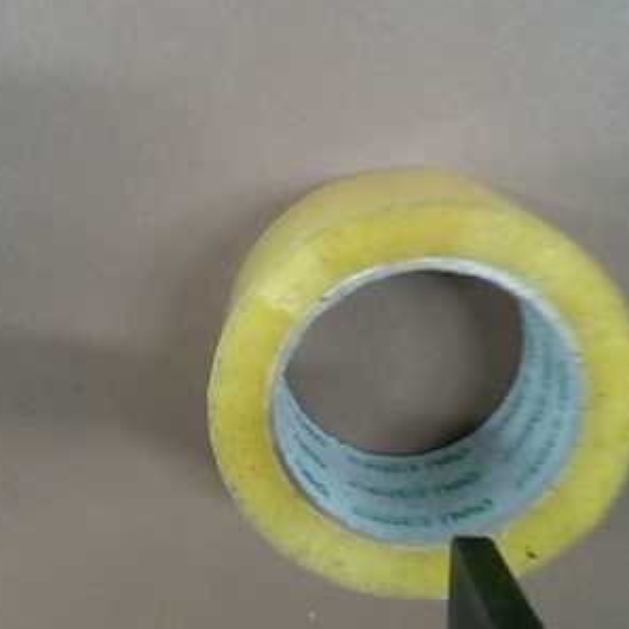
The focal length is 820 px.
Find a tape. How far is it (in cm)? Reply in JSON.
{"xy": [530, 482], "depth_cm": 22.0}
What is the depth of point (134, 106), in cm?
23.3
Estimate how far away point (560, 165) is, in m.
0.235
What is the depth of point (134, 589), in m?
0.275
